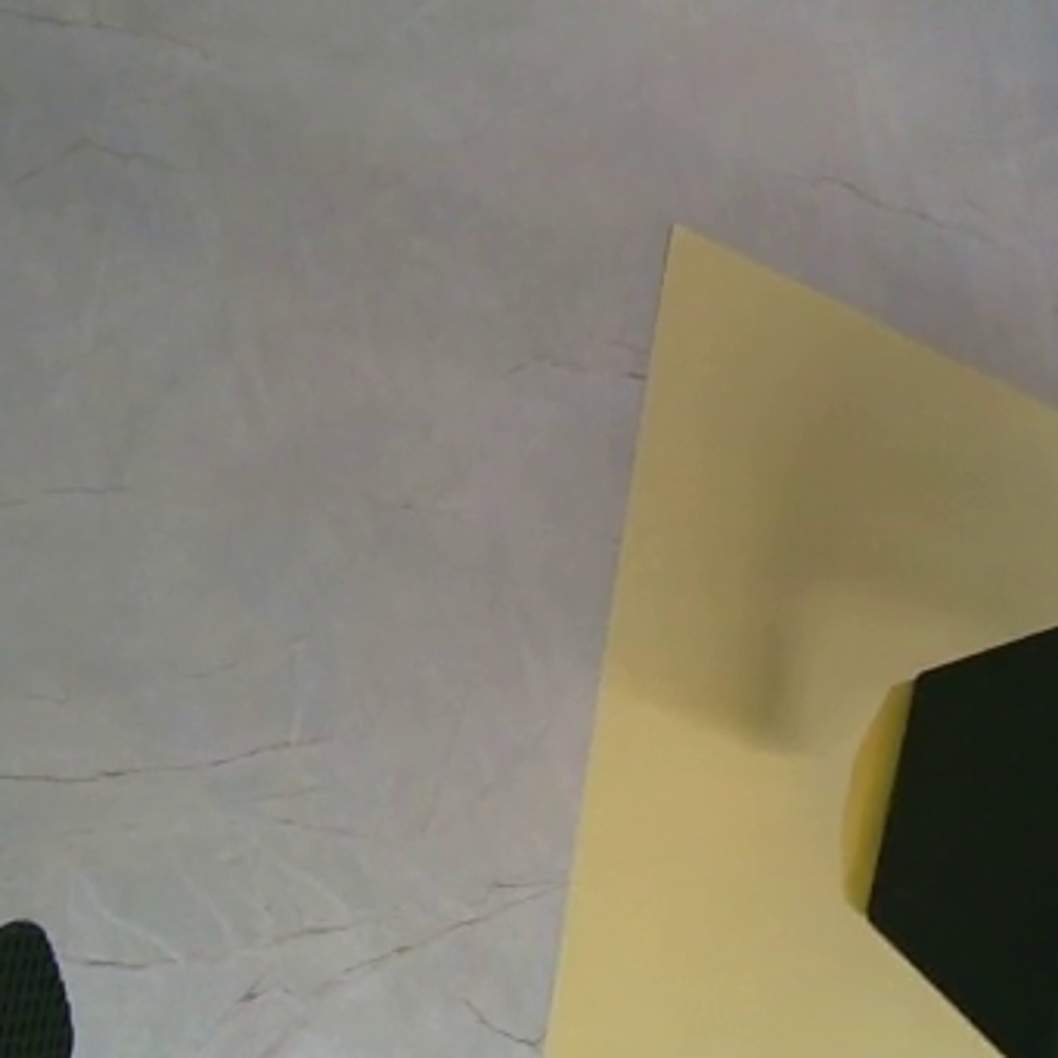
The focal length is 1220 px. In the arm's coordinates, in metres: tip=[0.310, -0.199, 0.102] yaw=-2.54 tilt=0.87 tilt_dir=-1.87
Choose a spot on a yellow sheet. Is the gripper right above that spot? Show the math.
Yellow sheet: at (857, 513)
Where the gripper would land: (198, 824)
Error right in the image ≈ 0.130 m
Error up in the image ≈ 0.043 m
Image right, in the arm's axes = (cos(yaw), sin(yaw)) = (cos(-2.54), sin(-2.54)) = (-0.824, -0.566)
Image up, in the arm's axes = (-sin(yaw), cos(yaw)) = (0.566, -0.824)
Move = error right × image right + error up × image up = 0.130 × (-0.824, -0.566) + 0.043 × (0.566, -0.824) = (-0.083, -0.109) m
New position = tip + move = (0.310, -0.199) + (-0.083, -0.109) = (0.227, -0.308) m
Distance to move = √((-0.083)² + (-0.109)²) = 0.137 m
Lined up (within 0.02 m)? 0.137 ≥ 0.02, so no
